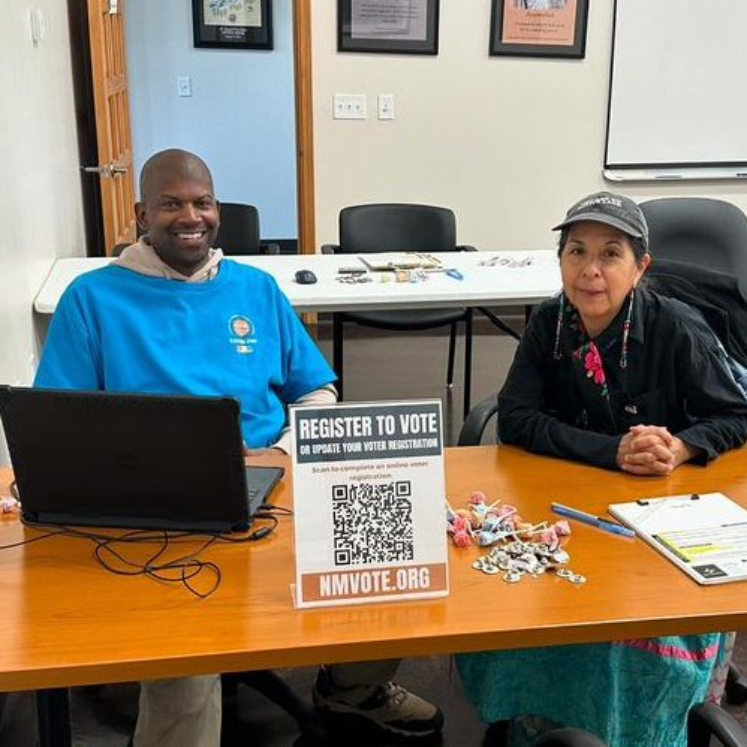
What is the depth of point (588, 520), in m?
1.411
